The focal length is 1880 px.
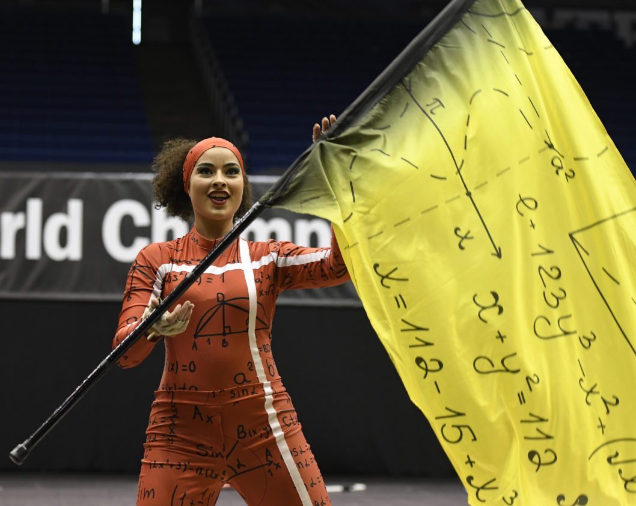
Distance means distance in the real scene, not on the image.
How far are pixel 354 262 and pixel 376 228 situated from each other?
0.12 m

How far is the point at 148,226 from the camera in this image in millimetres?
14648

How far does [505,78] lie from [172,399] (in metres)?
1.37

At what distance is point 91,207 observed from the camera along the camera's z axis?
578 inches

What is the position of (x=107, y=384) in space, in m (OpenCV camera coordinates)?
(-1.70, 1.06, 15.19)

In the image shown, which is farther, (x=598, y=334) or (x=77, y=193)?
(x=77, y=193)

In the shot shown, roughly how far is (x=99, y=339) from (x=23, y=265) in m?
1.04

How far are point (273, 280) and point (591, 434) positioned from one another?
131 centimetres

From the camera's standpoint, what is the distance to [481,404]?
16.4 ft

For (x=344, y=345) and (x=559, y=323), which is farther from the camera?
(x=344, y=345)

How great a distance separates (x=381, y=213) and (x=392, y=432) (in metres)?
10.2

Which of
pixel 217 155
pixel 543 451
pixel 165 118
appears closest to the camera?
pixel 543 451

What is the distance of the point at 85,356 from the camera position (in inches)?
599

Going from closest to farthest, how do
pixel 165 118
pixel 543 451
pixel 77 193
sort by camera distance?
1. pixel 543 451
2. pixel 77 193
3. pixel 165 118

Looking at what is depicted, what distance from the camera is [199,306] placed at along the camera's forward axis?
5.63 meters

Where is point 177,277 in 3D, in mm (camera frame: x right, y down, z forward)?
(-435, 75, 5812)

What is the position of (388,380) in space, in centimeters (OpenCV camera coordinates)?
(58, 104, 1535)

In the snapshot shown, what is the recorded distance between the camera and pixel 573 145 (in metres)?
5.37

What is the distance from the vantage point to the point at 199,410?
5566 mm

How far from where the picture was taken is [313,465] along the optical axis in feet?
18.6

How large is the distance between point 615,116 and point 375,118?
21.0 m

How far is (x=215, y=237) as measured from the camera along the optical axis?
6.04 meters

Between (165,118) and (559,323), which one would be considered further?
(165,118)
